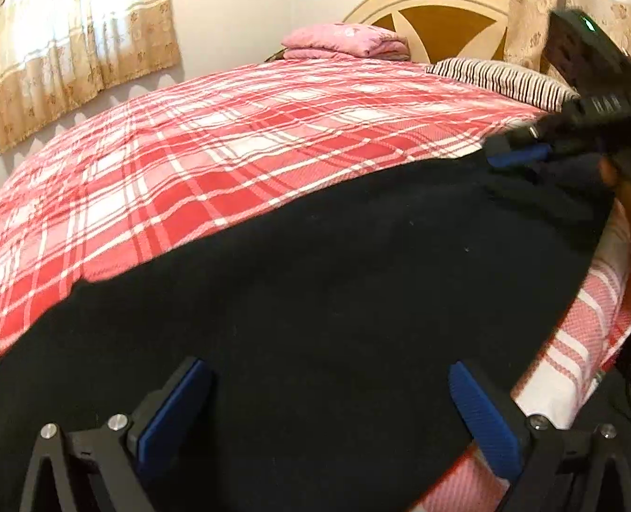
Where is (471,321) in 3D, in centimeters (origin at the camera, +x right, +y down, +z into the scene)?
(7.0, 2.8, 11.3)

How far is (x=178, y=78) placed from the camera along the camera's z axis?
1657mm

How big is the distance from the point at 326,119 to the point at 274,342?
312mm

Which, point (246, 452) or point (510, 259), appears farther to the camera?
point (510, 259)

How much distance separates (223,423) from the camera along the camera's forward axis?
0.09 meters

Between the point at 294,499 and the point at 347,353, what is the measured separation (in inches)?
2.32

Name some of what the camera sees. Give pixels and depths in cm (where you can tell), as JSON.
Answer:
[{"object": "black pants", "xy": [318, 296], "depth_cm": 12.7}, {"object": "pink folded blanket", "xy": [346, 44], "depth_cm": 103.0}, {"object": "striped pillow", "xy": [502, 79], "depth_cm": 65.5}, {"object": "headboard", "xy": [445, 18]}, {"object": "red plaid bed", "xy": [223, 154], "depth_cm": 27.3}]

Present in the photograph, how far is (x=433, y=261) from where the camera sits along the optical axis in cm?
14.0

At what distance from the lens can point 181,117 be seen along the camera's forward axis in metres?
0.44

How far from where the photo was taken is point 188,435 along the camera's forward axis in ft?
0.27

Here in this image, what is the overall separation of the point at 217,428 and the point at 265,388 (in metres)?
0.02

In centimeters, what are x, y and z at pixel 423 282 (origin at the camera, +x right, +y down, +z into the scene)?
(5.2, 1.2, 13.1)

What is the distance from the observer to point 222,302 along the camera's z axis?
0.405 ft

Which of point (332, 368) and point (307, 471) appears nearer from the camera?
point (307, 471)

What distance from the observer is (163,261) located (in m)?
0.14

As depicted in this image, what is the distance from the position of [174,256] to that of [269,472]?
0.11 metres

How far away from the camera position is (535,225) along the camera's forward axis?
16.0cm
